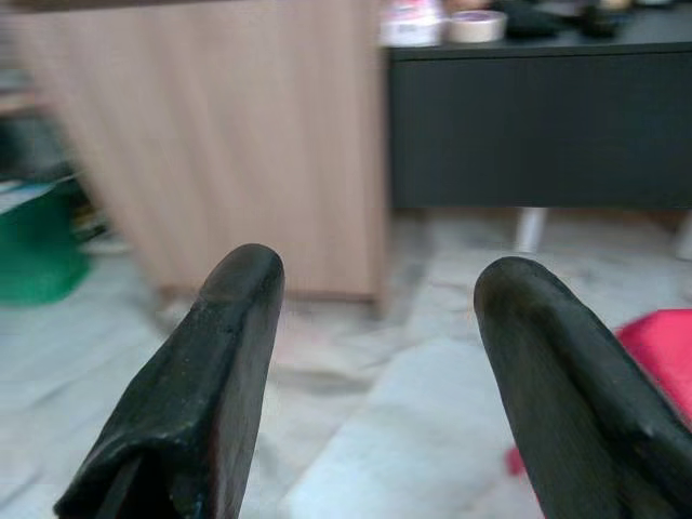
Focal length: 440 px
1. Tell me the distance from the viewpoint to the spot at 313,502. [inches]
30.7 inches
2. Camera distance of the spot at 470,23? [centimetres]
81.3 centimetres
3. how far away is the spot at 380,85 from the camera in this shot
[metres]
0.791 metres
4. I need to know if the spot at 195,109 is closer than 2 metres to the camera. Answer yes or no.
yes
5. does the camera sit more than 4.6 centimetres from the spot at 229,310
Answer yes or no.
yes
